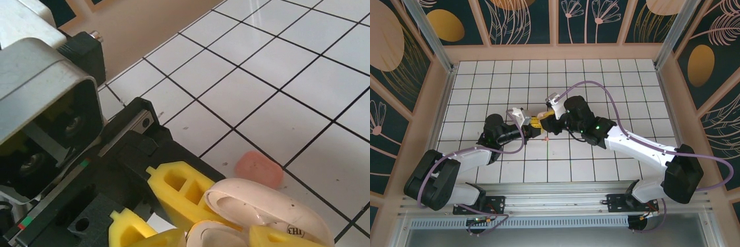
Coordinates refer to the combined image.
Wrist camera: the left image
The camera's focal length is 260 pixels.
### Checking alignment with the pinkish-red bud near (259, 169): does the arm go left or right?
Right.

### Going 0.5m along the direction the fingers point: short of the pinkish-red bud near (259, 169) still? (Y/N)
N.

